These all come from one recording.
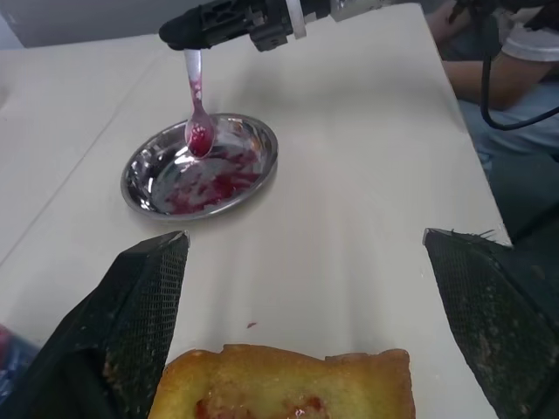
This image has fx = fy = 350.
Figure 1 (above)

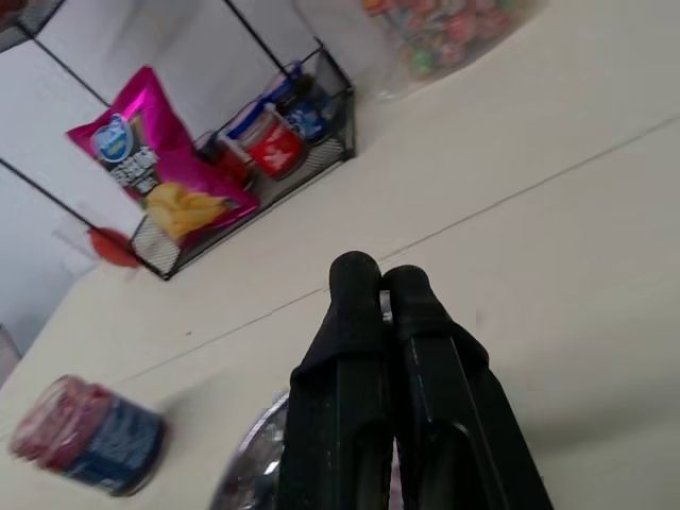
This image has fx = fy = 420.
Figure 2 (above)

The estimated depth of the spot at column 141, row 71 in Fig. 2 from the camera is 0.442 m.
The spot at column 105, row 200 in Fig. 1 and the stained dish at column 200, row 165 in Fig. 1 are 0.097 m apart.
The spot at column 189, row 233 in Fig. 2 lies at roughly 0.523 m from the camera.
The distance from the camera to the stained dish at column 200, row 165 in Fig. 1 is 0.329 m.
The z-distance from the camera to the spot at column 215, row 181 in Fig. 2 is 0.482 m.
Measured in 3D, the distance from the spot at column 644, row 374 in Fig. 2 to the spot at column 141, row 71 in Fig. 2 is 0.493 m.
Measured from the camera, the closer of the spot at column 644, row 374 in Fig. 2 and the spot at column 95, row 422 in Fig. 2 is the spot at column 644, row 374 in Fig. 2.
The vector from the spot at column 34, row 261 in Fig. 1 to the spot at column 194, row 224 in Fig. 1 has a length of 0.141 m.
